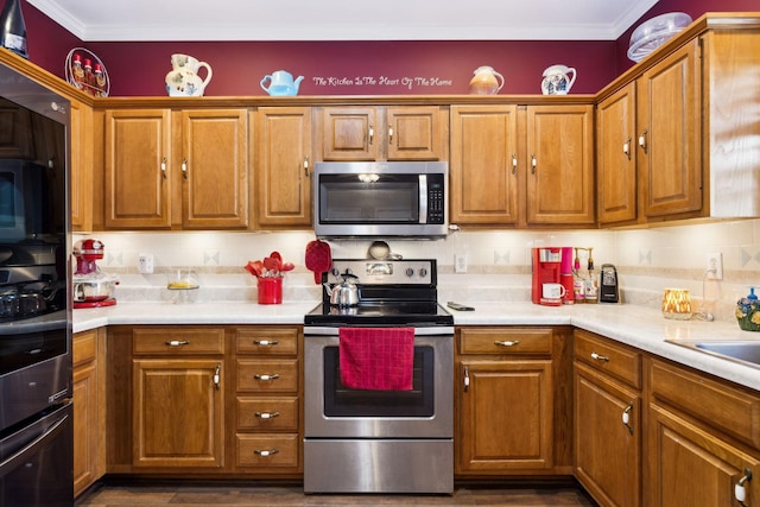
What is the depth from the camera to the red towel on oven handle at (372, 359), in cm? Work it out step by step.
Opposite edges: (339, 359), (413, 359)
Real size across the view ≈ 35.3 cm
Size in pixels = 413 - 339 = 74 px
Focal length ≈ 440 px
Distance = focal length * real size / size in pixels = 440 * 35.3 / 74 = 209.9 cm
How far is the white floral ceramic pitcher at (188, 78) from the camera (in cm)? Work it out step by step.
Opposite edges: (165, 75), (212, 75)
Real size across the view ≈ 26.9 cm
Size in pixels = 212 - 165 = 47 px
Distance = focal length * real size / size in pixels = 440 * 26.9 / 47 = 251.8 cm
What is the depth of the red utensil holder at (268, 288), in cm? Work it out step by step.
Opposite edges: (269, 276), (269, 304)
Real size across the view ≈ 16.9 cm
Size in pixels = 304 - 276 = 28 px
Distance = focal length * real size / size in pixels = 440 * 16.9 / 28 = 265.6 cm
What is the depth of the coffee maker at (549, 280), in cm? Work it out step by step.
Opposite edges: (552, 246), (552, 305)
Real size across the view ≈ 34.6 cm
Size in pixels = 305 - 246 = 59 px
Distance = focal length * real size / size in pixels = 440 * 34.6 / 59 = 258.0 cm
